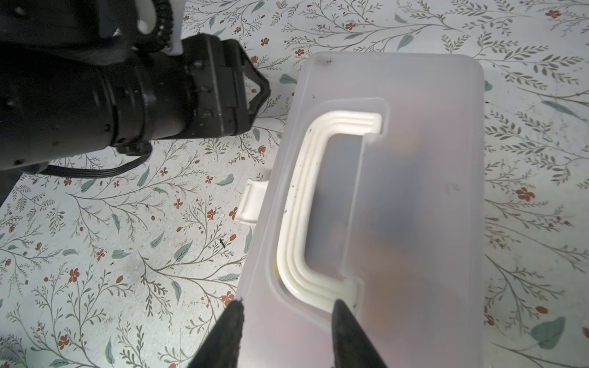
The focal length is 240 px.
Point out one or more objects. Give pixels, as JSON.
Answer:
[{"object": "latch", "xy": [251, 203]}, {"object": "lid", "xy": [418, 191]}]

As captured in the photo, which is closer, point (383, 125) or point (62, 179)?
point (383, 125)

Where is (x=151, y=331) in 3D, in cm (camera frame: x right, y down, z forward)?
(-17.4, 16.8, 28.6)

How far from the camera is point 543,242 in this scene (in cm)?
24.0

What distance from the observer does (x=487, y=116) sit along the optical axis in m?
0.292

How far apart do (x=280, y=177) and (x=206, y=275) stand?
0.190 metres

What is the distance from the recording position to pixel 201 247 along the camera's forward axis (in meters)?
0.309

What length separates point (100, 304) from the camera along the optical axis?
1.024 feet

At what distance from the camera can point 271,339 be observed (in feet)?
0.490

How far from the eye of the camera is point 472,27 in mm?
338

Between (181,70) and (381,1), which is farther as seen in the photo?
(381,1)

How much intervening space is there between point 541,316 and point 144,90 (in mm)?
361

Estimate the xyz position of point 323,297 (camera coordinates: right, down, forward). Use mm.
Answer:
(17, 64, 146)

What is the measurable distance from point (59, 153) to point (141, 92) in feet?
0.170

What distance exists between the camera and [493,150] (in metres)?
0.278

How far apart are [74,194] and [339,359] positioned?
0.496 meters

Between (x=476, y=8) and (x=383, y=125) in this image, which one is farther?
(x=476, y=8)

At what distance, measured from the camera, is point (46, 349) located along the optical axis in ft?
1.007
